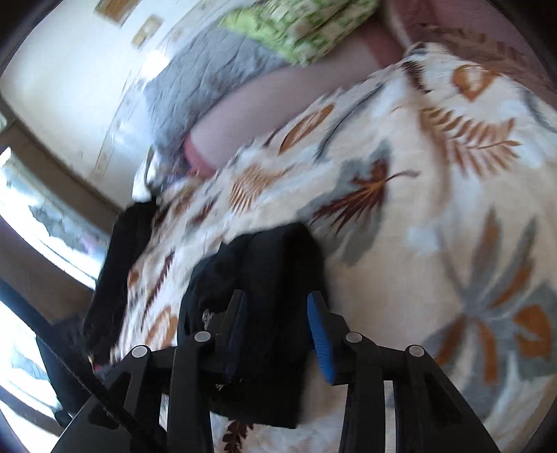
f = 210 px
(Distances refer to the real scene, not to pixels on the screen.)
How far would I have to move to get from the spot at pixel (419, 278) to the spot at pixel (249, 406) in a straight line? 157 mm
At what distance from the camera does the spot at pixel (363, 260) appear? 169 mm
I'd like the distance from the camera to the spot at pixel (191, 128). 617 mm
How far from the spot at pixel (311, 57) is the spot at pixel (449, 179)? 427 mm
Quick one: the spot at pixel (419, 278) or the spot at pixel (362, 252), which is farther out from the camera? the spot at pixel (362, 252)
